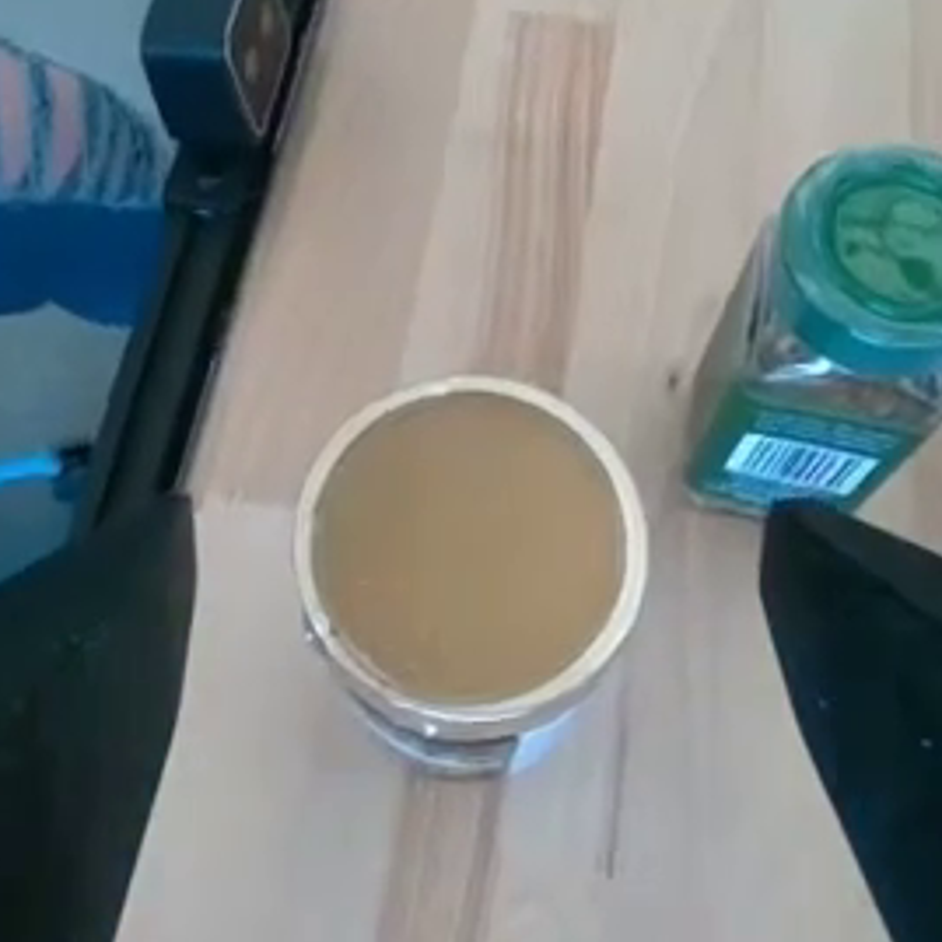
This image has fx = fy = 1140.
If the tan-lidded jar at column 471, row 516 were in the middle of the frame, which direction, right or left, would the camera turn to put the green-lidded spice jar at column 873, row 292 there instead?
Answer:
right
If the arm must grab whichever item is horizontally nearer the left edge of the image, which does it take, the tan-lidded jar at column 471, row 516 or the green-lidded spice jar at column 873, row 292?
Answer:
the tan-lidded jar
